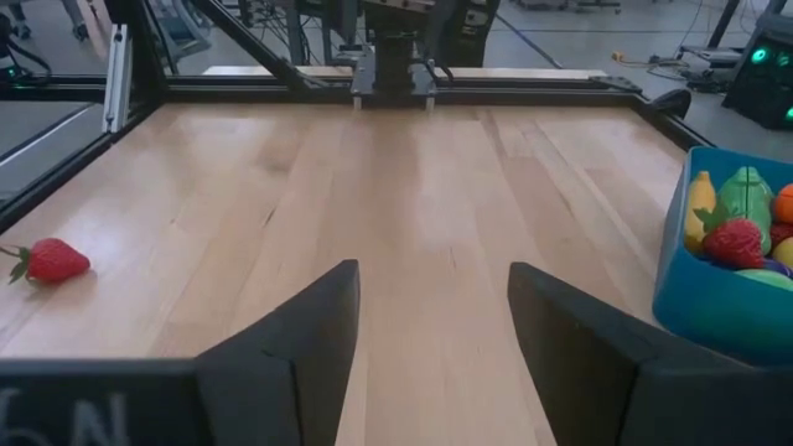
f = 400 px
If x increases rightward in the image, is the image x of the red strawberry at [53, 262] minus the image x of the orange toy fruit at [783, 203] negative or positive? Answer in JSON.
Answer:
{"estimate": "negative"}
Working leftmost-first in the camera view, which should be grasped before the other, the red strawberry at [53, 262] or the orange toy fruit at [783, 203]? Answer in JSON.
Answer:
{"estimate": "the red strawberry"}
